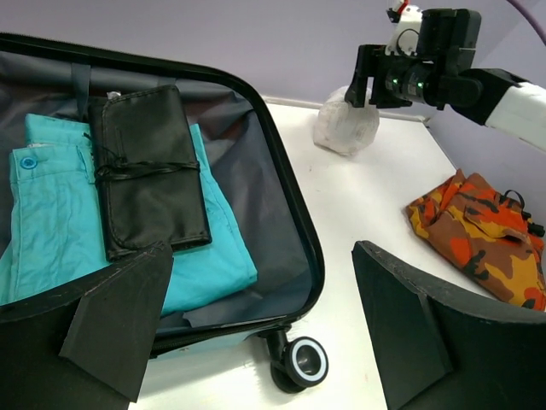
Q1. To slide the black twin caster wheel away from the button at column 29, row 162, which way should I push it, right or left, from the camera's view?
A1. Right.

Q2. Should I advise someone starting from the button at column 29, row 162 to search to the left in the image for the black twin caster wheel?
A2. No.

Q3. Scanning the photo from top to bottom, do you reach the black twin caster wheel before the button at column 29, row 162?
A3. No.

